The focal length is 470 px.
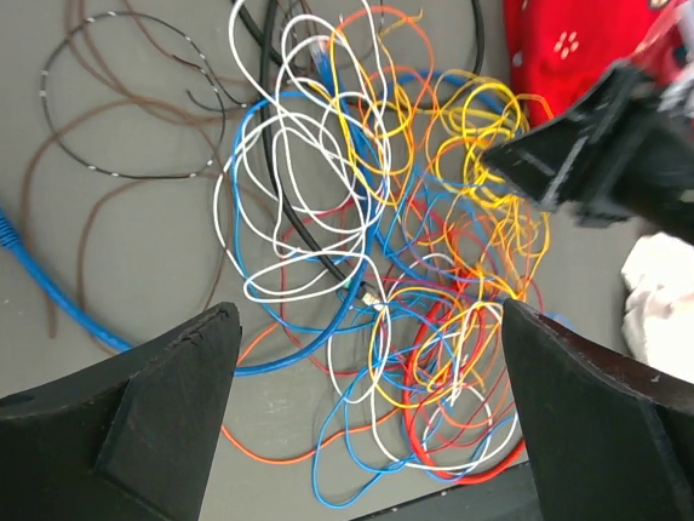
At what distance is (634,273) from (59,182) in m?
0.614

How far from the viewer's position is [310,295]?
1.147 feet

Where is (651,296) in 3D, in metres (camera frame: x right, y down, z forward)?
(0.371, 0.044, 0.559)

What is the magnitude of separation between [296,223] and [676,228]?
23.9 cm

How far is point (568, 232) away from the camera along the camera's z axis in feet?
1.730

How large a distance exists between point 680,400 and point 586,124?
258mm

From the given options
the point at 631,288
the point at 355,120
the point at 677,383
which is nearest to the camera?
the point at 677,383

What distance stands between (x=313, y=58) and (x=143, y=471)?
0.327 meters

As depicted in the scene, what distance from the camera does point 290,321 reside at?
347 mm

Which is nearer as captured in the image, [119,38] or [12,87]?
[12,87]

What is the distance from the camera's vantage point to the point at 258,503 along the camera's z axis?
1.083 feet

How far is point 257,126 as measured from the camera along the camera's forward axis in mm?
336

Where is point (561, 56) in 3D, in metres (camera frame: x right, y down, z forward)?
(0.211, -0.201, 0.452)

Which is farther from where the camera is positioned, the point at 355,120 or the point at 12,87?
the point at 355,120

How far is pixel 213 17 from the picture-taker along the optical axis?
0.328 meters

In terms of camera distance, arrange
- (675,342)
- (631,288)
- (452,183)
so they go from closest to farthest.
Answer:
(452,183), (675,342), (631,288)

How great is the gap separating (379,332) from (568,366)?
0.954 ft

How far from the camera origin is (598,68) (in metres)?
0.480

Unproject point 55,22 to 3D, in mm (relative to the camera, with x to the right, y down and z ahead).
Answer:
(-171, -140, 279)

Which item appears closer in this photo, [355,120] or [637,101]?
[637,101]

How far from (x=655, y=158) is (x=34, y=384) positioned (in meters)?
0.378

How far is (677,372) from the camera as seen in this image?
21.52 inches

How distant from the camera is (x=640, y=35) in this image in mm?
464
